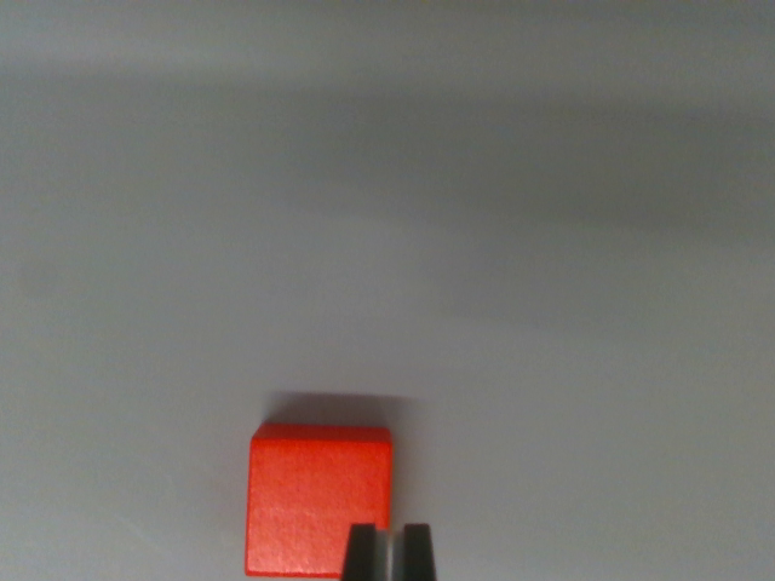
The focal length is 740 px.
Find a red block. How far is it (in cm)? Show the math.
Location: (319, 478)
Opposite edges: (248, 499), (389, 504)
Size in pixels = √((389 - 248)² + (504 - 499)²) = 141 px
Real size ≈ 4.4 cm
Depth = focal length × real size / size in pixels = 740 × 4.4 / 141 = 23.1 cm
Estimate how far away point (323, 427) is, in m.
0.248
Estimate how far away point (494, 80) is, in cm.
24.5
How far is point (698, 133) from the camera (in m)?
0.249
